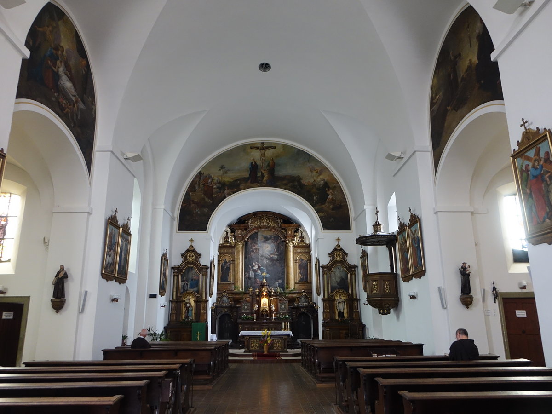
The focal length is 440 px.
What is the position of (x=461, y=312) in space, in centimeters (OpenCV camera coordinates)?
(356, 202, 844)

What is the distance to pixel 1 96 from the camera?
553cm

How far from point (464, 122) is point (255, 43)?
5.56 metres

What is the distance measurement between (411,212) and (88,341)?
726 cm

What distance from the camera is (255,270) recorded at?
2405cm

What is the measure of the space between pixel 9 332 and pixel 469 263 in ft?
32.4

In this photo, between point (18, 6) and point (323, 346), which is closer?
point (18, 6)

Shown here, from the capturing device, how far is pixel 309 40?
10586mm

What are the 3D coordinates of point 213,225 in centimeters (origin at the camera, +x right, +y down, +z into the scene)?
(-262, 76, 1842)

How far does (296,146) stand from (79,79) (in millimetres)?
9853

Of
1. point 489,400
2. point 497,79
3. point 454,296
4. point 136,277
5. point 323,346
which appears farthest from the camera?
point 136,277

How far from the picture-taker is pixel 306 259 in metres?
24.2

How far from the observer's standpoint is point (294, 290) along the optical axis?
2334cm

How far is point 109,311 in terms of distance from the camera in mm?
9352

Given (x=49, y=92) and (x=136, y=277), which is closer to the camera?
(x=49, y=92)

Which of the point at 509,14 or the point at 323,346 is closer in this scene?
the point at 509,14

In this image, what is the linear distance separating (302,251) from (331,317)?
7.66 metres

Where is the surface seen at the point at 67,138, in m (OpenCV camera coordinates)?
(-3.94, -1.29, 8.29)

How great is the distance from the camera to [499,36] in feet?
19.8

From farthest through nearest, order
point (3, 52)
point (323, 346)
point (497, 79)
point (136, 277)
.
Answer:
point (136, 277) → point (323, 346) → point (497, 79) → point (3, 52)

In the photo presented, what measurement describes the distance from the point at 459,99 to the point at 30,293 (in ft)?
32.9

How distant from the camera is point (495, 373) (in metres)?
5.03

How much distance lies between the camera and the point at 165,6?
8797 mm
